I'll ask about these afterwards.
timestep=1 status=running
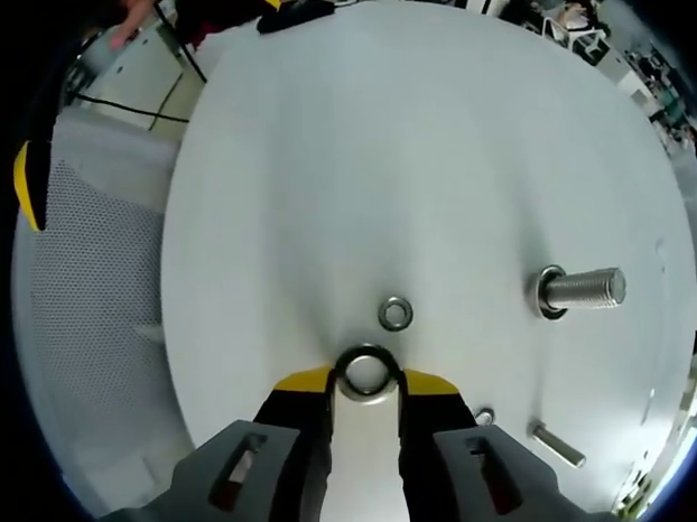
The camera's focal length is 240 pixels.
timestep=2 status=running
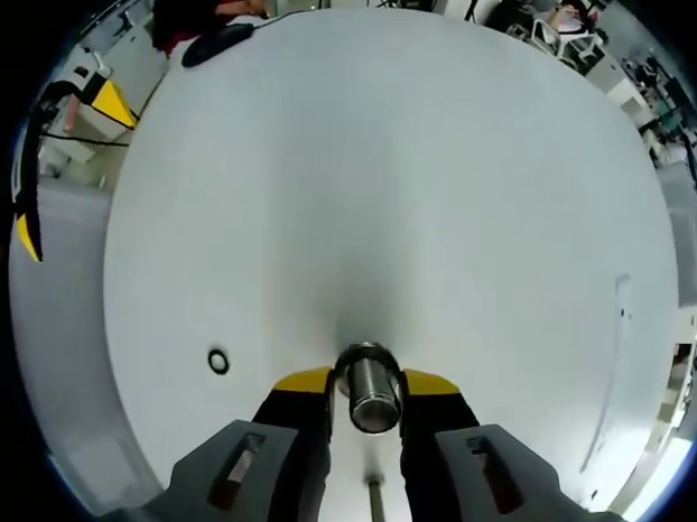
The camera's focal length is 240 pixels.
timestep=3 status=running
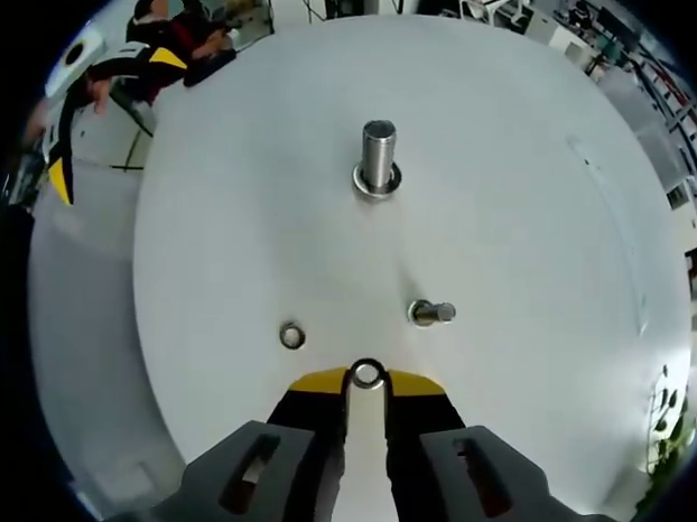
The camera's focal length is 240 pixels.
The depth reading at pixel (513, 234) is 16.4cm.
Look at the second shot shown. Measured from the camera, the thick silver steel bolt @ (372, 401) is 7.3cm away.
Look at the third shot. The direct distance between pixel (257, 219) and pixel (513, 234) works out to 21.3cm.
